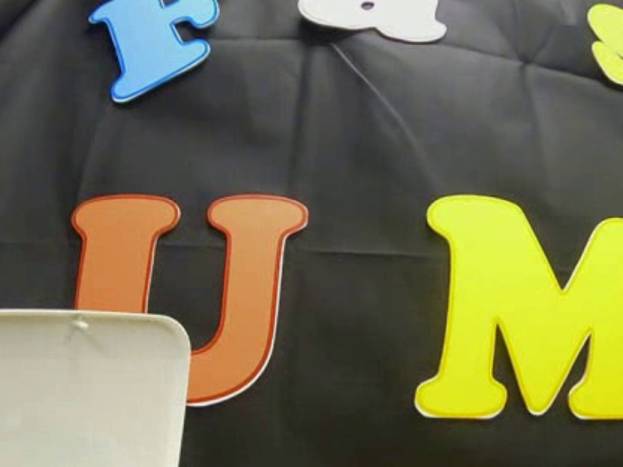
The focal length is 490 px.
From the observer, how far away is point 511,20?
661mm

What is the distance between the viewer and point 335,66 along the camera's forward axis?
648mm

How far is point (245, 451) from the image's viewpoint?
0.52 meters

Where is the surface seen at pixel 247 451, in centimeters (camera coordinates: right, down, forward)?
(-8.2, 29.6, 51.9)

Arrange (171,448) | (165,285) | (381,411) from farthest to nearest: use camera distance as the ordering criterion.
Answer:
(165,285), (381,411), (171,448)

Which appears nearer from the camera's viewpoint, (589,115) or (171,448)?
(171,448)

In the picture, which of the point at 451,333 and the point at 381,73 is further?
the point at 381,73

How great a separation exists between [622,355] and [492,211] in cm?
27.0

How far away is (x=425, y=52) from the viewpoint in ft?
2.12

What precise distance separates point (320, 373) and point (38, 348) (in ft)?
1.18

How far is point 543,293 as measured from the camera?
0.53 m

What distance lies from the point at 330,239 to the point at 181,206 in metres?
0.20

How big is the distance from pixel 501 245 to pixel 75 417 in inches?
19.51

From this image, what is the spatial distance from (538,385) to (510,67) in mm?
510

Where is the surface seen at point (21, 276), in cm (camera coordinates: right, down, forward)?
(-40.1, 4.0, 58.0)

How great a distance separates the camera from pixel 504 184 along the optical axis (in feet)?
1.90

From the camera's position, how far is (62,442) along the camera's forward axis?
250mm

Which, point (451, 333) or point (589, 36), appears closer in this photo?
point (451, 333)

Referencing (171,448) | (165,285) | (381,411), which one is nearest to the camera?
(171,448)

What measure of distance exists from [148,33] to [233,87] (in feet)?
0.67

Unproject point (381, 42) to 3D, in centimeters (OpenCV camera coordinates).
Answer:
(9.5, -32.9, 65.5)

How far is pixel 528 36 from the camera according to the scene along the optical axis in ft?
2.14

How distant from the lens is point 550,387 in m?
0.50
